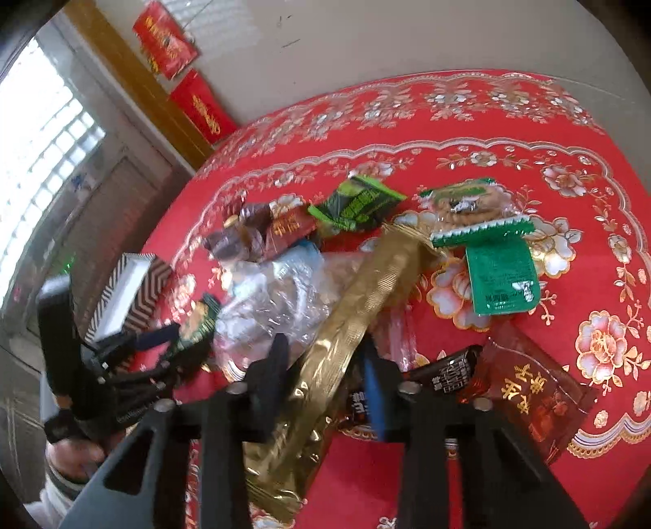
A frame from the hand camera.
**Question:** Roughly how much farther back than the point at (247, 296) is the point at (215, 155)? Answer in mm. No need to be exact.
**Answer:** 391 millimetres

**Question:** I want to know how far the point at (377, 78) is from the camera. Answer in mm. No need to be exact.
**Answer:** 410 millimetres

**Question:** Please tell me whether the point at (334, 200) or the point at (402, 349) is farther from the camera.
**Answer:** the point at (334, 200)

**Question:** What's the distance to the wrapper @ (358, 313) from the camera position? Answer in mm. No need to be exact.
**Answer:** 117 millimetres

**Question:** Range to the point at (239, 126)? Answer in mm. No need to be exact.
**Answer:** 628 millimetres

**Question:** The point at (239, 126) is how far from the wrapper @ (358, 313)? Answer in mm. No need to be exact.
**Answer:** 741 millimetres

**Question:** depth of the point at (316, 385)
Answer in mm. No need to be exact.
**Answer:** 99 millimetres

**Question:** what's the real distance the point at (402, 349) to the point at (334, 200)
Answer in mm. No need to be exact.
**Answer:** 123 millimetres

